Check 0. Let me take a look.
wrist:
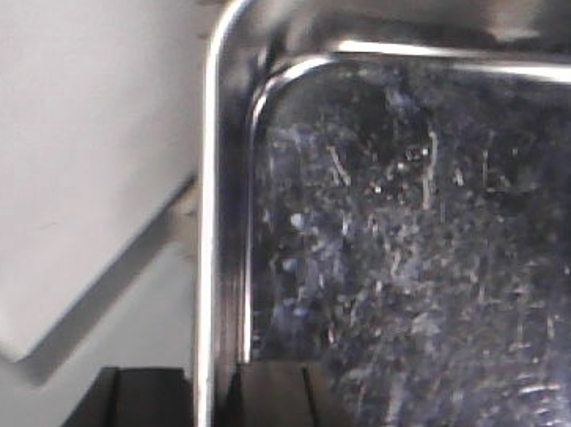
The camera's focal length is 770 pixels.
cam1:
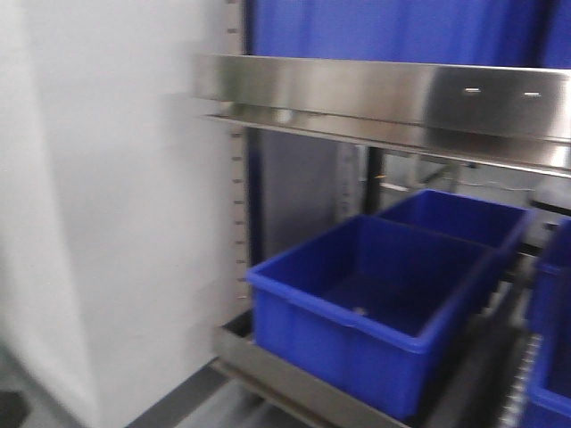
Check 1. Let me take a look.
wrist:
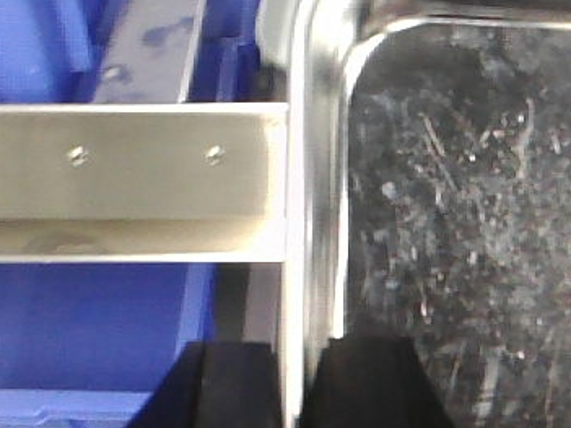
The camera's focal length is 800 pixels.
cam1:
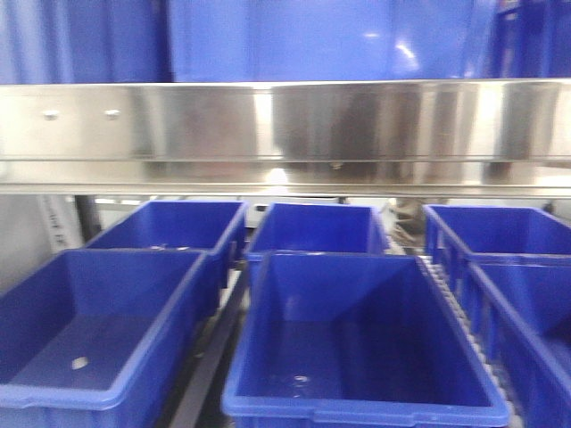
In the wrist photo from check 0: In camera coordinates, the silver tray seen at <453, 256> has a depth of 17.1 cm.
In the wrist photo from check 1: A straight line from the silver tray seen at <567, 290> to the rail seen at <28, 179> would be 26.4 cm long.
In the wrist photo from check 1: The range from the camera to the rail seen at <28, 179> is 37.5 cm.
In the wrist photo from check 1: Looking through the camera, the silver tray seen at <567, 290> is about 18.8 cm away.
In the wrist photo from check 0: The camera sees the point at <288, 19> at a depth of 15.6 cm.
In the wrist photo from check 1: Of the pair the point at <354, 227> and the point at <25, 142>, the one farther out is the point at <25, 142>.
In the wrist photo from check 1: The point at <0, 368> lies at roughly 90.4 cm from the camera.
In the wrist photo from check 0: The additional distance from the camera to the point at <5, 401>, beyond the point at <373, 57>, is 92.8 cm.
